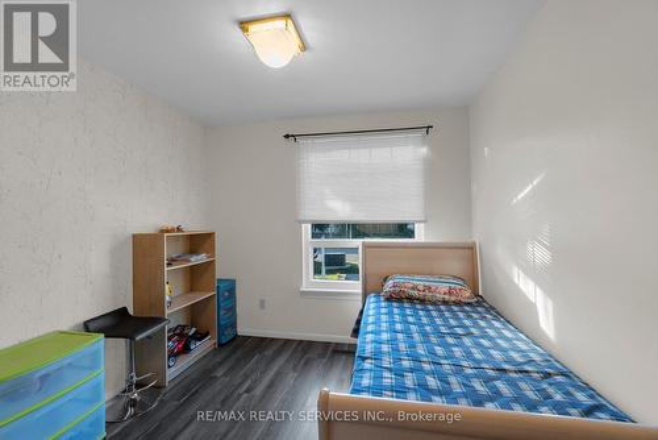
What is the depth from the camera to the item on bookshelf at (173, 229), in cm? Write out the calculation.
Opposite edges: (158, 229), (184, 229)
True size across the view ≈ 24.5 cm
Size in pixels = 184 − 158 = 26 px
Focal length ≈ 280 px
Distance from the camera = focal length × true size ÷ size in pixels = 280 × 24.5 ÷ 26 = 263.8 cm
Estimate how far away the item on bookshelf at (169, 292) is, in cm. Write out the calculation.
Opposite edges: (168, 280), (168, 307)
True size across the view ≈ 25.8 cm
Size in pixels = 307 − 280 = 27 px
Distance from the camera = focal length × true size ÷ size in pixels = 280 × 25.8 ÷ 27 = 267.6 cm
